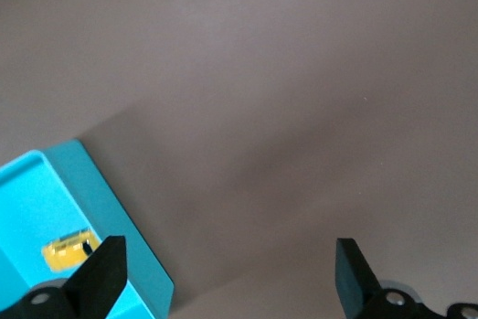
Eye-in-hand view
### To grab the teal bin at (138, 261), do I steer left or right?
left

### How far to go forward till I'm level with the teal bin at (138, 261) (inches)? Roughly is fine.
12

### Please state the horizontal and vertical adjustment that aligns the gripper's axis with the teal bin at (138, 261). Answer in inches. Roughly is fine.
left: 6, down: 7

